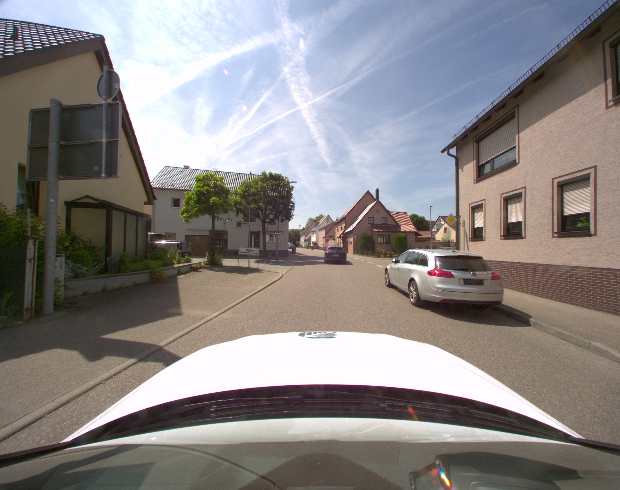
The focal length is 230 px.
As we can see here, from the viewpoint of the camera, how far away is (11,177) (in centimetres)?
552

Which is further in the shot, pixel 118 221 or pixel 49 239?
pixel 118 221

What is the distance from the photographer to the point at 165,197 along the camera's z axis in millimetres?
22735

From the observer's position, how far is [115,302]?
563cm

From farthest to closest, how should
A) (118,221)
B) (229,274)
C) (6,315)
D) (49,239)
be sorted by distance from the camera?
(229,274), (118,221), (49,239), (6,315)

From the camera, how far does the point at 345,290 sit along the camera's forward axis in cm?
784

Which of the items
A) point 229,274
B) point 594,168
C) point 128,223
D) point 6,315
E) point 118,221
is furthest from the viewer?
point 229,274

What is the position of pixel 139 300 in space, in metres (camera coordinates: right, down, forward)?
(-4.41, 1.42, 5.85)

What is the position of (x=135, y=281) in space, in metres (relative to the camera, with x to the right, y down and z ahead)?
(-5.74, 1.20, 7.47)

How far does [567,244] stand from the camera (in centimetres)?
588

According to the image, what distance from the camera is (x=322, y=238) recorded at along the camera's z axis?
64.8 m

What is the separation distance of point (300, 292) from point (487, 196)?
26.1 feet

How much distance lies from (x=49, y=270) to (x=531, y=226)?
12.0 m

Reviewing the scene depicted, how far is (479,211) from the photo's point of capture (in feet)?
31.1

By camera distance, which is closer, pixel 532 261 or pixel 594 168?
pixel 594 168

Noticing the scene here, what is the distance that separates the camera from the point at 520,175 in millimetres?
7356

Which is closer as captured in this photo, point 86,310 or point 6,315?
point 6,315

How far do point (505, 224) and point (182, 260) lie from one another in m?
13.8

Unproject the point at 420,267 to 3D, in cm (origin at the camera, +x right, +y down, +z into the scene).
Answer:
(274, 60, 602)

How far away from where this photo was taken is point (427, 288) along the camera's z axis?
5429 millimetres

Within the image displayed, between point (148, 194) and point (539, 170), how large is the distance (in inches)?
629

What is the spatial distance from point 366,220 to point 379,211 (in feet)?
8.38

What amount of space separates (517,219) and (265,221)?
18917 millimetres
